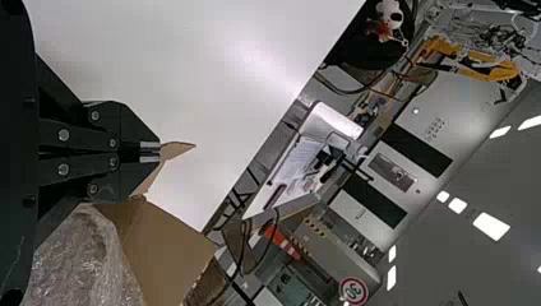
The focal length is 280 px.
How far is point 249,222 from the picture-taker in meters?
1.788

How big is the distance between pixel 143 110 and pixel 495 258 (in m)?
4.649

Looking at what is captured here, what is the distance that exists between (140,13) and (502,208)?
18.397ft

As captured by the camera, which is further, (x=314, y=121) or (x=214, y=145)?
(x=314, y=121)

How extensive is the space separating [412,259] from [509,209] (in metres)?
2.594

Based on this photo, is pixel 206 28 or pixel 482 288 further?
pixel 482 288

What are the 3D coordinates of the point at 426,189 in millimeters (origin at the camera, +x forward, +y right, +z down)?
(8943, 5078, 1223)

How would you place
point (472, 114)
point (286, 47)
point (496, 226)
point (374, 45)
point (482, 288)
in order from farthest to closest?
1. point (472, 114)
2. point (496, 226)
3. point (482, 288)
4. point (374, 45)
5. point (286, 47)

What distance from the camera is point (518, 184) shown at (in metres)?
4.394

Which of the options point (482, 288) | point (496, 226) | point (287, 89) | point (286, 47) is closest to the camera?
point (286, 47)

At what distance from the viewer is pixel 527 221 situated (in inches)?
138.43

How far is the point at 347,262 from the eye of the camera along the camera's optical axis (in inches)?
298.46

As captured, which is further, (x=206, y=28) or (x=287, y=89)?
(x=287, y=89)

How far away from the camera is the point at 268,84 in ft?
1.566

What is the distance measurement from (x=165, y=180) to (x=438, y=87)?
1024.7 centimetres

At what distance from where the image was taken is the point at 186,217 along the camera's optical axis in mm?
562

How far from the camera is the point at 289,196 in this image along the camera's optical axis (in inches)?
61.14

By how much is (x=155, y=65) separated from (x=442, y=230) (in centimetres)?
675.3

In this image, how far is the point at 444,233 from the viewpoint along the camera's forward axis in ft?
17.809

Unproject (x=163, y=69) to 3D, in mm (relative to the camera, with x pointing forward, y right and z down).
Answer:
(311, -121, -93)

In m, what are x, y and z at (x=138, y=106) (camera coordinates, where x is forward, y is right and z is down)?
(0.319, -0.153, -0.053)

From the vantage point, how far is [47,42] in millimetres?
219

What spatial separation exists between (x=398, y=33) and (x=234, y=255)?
1.688 metres
